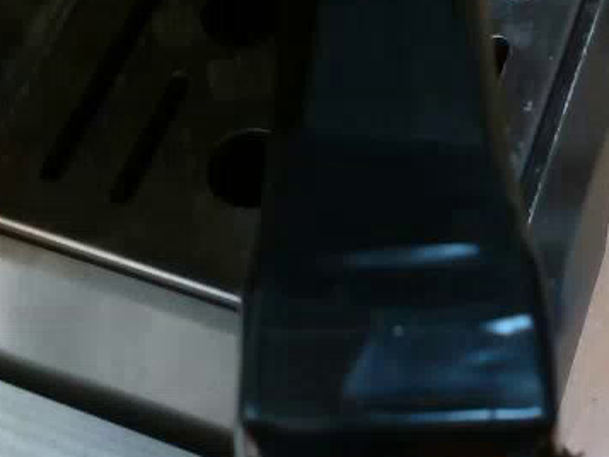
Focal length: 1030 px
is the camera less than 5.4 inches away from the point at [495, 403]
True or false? True.
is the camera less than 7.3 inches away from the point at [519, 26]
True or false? False.
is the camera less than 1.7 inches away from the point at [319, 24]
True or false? False.
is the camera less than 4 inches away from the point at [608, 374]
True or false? False.
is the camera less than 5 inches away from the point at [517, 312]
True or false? True.
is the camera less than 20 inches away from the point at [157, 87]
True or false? True.
